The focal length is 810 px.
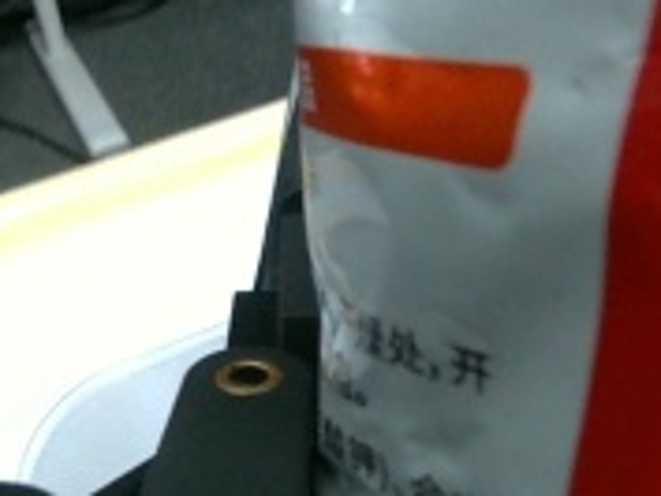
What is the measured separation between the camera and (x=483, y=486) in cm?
6.2

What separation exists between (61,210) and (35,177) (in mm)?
1071

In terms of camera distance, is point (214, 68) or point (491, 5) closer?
point (491, 5)

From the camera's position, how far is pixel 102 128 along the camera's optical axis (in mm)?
1385

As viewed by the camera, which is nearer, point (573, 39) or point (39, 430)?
point (573, 39)

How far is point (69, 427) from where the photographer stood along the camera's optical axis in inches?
10.01

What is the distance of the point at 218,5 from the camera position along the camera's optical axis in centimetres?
171.9

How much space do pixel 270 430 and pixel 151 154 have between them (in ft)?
1.030

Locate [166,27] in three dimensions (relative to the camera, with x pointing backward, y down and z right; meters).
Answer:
(-1.658, -0.459, -0.342)

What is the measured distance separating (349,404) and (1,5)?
5.830 ft

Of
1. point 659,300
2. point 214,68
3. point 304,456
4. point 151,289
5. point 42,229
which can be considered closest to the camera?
point 659,300

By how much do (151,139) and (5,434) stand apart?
1.195 m

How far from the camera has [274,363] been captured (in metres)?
0.089

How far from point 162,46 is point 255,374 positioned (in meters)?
1.617

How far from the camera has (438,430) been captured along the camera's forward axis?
6.5cm

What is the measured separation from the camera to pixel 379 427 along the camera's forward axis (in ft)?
0.228

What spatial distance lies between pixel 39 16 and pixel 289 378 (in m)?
1.563

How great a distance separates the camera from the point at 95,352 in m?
0.273

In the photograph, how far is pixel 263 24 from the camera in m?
1.671

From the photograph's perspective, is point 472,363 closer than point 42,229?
Yes

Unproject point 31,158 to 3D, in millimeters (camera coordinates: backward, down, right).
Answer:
(-1378, -155, -514)

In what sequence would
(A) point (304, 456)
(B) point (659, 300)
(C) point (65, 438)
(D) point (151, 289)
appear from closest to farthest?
(B) point (659, 300) → (A) point (304, 456) → (C) point (65, 438) → (D) point (151, 289)

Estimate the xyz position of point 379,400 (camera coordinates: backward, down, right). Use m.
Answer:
(-0.069, 0.013, 0.004)
